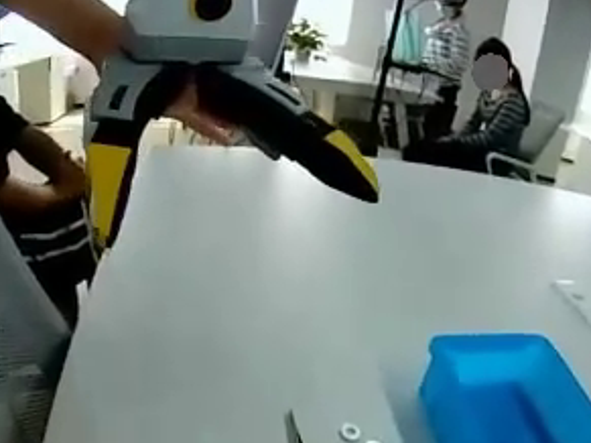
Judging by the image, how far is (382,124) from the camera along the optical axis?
8.082 feet

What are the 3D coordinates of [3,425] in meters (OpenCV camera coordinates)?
(-0.211, 0.134, 0.227)

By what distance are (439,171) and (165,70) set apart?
75.4 centimetres

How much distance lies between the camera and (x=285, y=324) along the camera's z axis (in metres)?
0.371

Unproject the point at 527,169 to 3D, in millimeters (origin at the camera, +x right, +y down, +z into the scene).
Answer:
(1242, -323, 2084)

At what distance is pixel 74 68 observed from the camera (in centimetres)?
391.9

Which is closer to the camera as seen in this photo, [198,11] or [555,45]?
[198,11]

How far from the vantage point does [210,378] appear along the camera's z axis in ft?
0.987

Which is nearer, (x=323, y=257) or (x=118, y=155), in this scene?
(x=118, y=155)

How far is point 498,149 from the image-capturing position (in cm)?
209.9

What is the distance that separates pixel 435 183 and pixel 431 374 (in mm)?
563

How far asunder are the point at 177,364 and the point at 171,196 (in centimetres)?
32.8

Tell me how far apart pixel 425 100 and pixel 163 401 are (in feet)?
7.728

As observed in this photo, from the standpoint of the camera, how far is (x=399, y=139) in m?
2.383

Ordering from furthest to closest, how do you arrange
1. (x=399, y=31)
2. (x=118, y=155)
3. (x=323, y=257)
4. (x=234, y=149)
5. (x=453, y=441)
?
1. (x=399, y=31)
2. (x=234, y=149)
3. (x=323, y=257)
4. (x=453, y=441)
5. (x=118, y=155)

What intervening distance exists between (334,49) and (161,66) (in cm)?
432.5

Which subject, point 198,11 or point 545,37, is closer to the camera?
point 198,11

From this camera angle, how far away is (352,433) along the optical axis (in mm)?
270

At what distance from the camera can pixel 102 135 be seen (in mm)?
185

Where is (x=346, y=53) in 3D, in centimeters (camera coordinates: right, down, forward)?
(51.1, -175.3, 420.6)

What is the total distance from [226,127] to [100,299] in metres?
0.207

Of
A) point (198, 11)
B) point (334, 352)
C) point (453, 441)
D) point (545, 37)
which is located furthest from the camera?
point (545, 37)

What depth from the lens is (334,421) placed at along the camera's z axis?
0.278m
